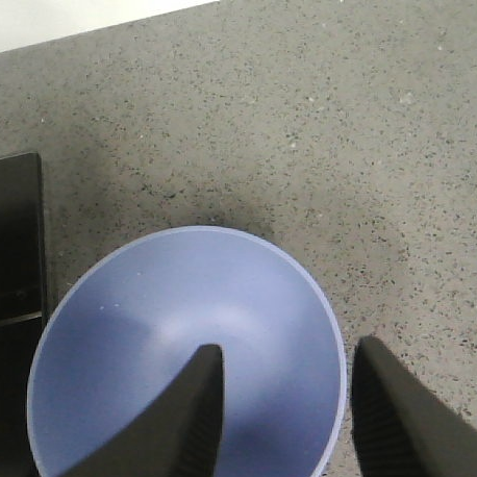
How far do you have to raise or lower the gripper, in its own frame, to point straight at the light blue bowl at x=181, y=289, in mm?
Down 63 millimetres.

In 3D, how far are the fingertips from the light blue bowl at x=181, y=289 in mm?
197 millimetres.

